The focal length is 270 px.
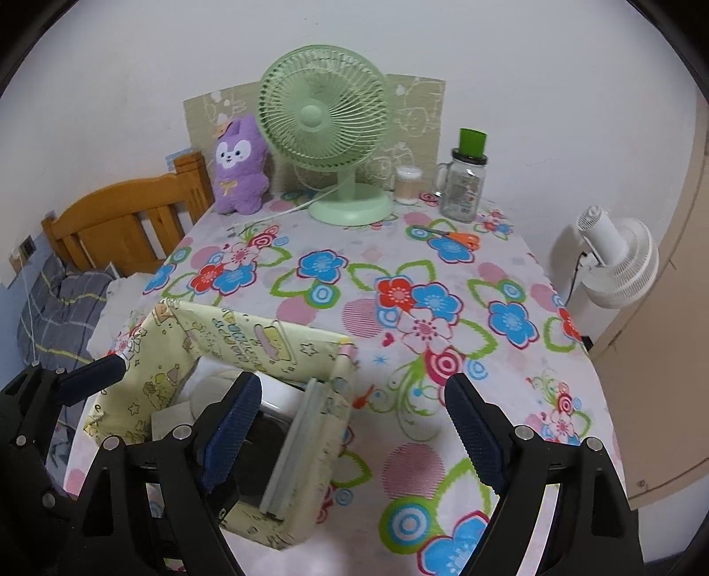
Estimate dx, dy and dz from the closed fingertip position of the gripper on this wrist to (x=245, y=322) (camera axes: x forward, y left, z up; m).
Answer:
(0.082, 0.088, 0.021)

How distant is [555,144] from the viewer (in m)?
0.454

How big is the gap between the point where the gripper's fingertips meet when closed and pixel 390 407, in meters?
0.146

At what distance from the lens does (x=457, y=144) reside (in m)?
0.514

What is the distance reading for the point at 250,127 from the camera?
0.461 meters

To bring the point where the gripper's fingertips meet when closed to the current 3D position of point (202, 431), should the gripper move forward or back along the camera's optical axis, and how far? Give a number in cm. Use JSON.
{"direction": "back", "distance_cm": 5.9}

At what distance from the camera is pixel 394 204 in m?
0.550

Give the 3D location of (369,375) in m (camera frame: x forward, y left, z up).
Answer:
(0.280, -0.019, -0.076)

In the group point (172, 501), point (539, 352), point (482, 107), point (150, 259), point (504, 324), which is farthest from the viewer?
point (150, 259)

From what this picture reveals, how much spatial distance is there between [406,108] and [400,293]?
418 mm

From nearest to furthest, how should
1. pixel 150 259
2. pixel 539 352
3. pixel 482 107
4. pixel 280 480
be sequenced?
pixel 280 480 < pixel 539 352 < pixel 482 107 < pixel 150 259

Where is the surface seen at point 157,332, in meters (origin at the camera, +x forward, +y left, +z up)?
(0.216, 0.189, -0.028)

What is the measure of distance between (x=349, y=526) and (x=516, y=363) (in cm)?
25.4

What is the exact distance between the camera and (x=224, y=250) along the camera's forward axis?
448 millimetres

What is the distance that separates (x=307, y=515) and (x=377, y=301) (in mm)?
272

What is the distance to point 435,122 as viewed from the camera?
0.482 m

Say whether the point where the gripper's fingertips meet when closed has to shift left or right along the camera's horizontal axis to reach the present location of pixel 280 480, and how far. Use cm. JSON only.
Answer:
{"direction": "left", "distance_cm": 5.3}

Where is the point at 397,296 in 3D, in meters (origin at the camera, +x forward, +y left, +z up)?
(0.361, -0.060, 0.010)

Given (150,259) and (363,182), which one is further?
(150,259)

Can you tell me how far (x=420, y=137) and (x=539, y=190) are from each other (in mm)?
357

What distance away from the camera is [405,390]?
0.880 feet

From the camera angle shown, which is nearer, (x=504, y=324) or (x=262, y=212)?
(x=504, y=324)

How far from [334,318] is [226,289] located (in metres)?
0.174

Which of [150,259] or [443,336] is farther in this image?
[150,259]

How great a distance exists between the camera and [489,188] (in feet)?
1.907

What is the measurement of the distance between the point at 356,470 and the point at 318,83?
45.7cm

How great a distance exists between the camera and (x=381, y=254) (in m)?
0.425
